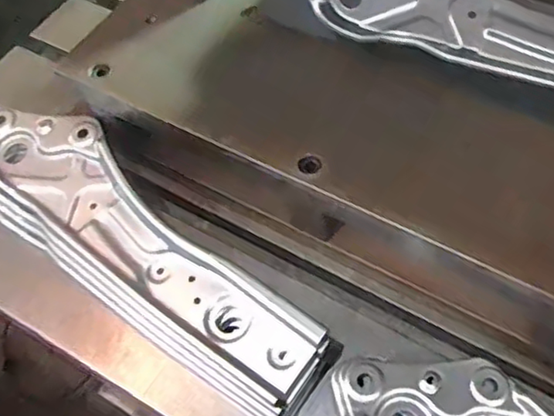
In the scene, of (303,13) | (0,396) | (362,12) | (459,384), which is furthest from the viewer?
(0,396)

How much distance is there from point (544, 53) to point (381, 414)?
31.5cm

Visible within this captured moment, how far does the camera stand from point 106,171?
64.9cm

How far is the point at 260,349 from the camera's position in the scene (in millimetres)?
548

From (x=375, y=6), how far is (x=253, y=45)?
12.8cm

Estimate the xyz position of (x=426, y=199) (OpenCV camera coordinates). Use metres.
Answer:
(0.127, -0.007, 0.517)

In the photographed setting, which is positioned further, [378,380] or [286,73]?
[286,73]

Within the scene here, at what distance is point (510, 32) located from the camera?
1.571 feet

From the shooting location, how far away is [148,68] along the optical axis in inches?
26.04

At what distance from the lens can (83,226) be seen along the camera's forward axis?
0.628 meters

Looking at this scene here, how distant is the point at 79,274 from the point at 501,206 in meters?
0.415

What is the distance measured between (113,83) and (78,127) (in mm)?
70

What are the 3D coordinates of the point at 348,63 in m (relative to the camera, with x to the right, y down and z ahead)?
(0.072, -0.144, 0.604)

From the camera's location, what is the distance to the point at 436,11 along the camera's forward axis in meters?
0.505

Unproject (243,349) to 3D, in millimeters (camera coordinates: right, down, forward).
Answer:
(-29, 123, 551)

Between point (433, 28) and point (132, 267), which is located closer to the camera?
point (433, 28)

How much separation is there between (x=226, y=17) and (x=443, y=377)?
448 millimetres

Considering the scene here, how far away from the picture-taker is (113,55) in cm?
64.4

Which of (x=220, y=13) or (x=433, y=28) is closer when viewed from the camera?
(x=433, y=28)

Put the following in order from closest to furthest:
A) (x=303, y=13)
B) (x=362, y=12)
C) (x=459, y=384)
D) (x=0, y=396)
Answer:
(x=459, y=384), (x=362, y=12), (x=303, y=13), (x=0, y=396)

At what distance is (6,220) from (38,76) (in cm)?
25.5

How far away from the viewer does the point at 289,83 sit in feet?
1.885

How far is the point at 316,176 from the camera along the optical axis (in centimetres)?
53.2
